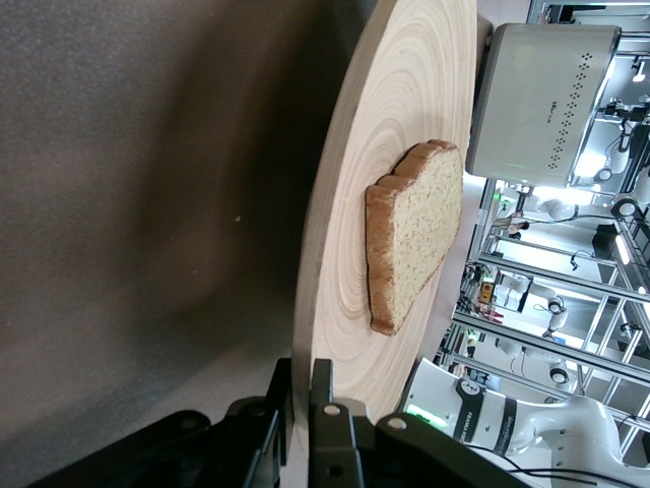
Question: Which of these is closer to the viewer: the toaster or the plate? Answer in a sentence.
Answer: That's the plate.

Question: Planning a pinch grasp on the toaster: how wide is it in centimeters? Tell me briefly.
Answer: Somewhere near 17.2 cm.

Question: depth from camera for the bread
(Unit: centimeters) Tell me briefly.
Answer: Roughly 27.1 cm from the viewpoint.

